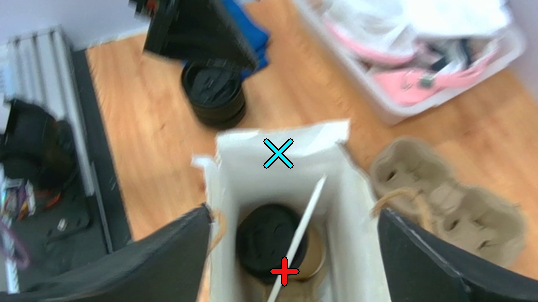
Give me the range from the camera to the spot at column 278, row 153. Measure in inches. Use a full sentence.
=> As far as I can tell, the spot at column 278, row 153 is 12.9 inches from the camera.
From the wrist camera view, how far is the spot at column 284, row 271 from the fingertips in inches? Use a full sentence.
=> From the fingertips, the distance to the spot at column 284, row 271 comes to 9.2 inches.
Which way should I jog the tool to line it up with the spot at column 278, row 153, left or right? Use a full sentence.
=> To grasp the spot at column 278, row 153, the jaws have to slide left.
